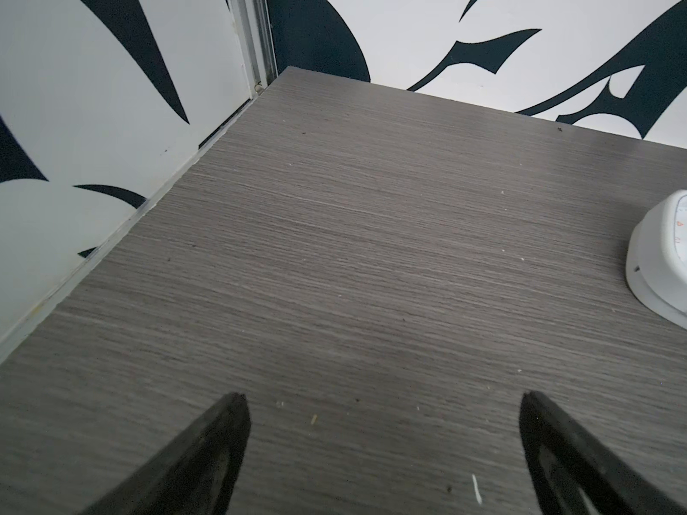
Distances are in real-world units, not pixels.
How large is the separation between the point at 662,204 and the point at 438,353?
0.200m

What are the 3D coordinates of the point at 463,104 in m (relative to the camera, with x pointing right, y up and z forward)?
(0.159, 0.188, 0.354)

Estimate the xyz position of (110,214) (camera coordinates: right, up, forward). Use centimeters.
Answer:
(-21.2, 3.8, 29.6)

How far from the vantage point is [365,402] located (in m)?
0.157

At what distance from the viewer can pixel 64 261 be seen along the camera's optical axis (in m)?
0.270

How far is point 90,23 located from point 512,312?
378mm

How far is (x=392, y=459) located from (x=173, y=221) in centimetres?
21.4

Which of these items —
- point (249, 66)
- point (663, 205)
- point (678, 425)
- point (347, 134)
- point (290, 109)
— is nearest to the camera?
point (678, 425)

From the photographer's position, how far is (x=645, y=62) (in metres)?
0.290

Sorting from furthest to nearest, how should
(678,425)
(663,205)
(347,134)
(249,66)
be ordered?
1. (249,66)
2. (347,134)
3. (663,205)
4. (678,425)

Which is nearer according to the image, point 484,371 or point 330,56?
point 484,371

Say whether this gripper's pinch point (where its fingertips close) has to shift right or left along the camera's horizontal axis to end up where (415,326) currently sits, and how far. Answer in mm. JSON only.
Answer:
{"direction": "right", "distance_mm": 35}

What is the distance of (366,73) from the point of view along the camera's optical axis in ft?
1.324

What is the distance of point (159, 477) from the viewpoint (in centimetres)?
6.8

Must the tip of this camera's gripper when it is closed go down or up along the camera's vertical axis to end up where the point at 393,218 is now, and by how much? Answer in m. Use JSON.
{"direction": "up", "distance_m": 0.078}

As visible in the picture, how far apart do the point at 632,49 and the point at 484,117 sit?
0.179 m

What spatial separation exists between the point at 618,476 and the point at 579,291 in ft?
0.590

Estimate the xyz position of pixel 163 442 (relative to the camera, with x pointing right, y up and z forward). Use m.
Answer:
(-0.083, -0.082, 0.153)

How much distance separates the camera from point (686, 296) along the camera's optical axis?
157 mm

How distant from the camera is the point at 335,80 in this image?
381mm

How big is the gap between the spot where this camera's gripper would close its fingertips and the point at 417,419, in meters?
0.071

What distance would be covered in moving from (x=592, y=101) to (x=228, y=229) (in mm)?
461

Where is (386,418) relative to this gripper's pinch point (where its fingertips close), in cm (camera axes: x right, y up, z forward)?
(1.2, -3.1, 5.7)

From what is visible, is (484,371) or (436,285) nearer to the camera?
(484,371)

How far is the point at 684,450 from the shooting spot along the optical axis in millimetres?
135

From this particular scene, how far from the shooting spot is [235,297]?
19.8 cm

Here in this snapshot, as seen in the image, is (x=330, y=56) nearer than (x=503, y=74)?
No
